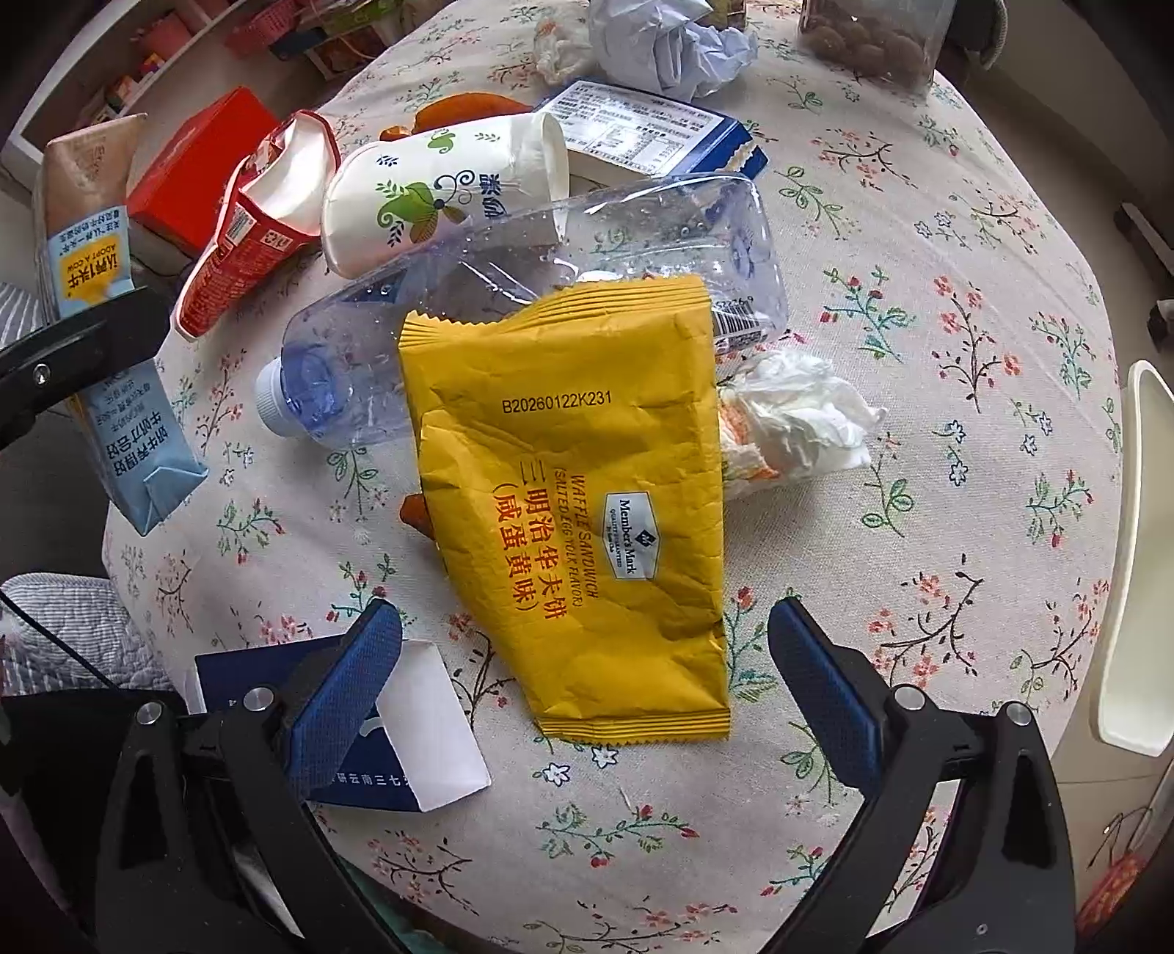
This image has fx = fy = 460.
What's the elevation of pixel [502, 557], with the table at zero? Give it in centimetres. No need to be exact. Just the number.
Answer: 3
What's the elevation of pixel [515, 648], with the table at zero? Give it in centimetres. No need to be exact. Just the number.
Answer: 2
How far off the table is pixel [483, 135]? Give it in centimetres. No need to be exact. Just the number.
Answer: 5
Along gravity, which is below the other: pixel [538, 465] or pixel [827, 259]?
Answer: pixel [827, 259]
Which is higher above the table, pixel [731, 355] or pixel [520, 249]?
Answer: pixel [520, 249]
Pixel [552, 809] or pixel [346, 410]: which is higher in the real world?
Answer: pixel [346, 410]
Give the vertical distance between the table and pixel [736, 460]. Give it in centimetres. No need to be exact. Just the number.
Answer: 3
